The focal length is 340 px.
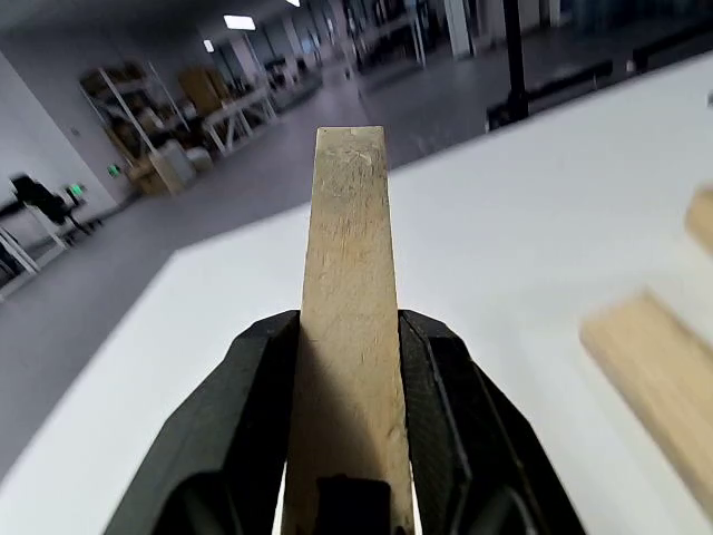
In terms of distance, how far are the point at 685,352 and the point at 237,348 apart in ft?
0.570

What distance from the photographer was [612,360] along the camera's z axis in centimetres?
15.0

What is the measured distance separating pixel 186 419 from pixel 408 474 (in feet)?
0.149

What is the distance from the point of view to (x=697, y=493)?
10.9cm

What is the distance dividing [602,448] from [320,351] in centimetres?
13.6

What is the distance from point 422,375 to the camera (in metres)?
0.068

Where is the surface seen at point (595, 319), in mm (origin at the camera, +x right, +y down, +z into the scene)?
(118, 13, 167)

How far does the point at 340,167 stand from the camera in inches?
4.80

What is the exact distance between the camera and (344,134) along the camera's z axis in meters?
0.129

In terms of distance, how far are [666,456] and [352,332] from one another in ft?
0.436

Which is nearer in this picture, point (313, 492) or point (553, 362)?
point (313, 492)

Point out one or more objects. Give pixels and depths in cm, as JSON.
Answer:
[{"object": "bar", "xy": [348, 323], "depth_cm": 9.1}]

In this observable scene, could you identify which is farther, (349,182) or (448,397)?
(349,182)

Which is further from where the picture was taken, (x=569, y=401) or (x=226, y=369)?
(x=569, y=401)

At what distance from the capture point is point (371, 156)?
0.124 metres

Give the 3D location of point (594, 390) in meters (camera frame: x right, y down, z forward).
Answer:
(0.114, 0.047, 0.161)

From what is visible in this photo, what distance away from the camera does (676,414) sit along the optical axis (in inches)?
4.88

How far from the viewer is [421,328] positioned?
3.08 inches
